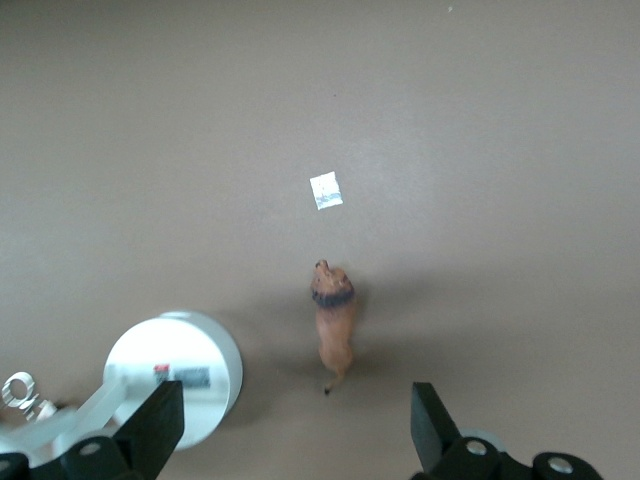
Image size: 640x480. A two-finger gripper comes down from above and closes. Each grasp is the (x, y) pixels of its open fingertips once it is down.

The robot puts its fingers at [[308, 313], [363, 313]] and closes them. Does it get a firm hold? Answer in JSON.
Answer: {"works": true}

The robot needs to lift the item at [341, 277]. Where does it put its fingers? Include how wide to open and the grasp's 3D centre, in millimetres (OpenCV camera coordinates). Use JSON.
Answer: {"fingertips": [[304, 317], [368, 316]], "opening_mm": 53, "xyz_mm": [11, 61, 325]}

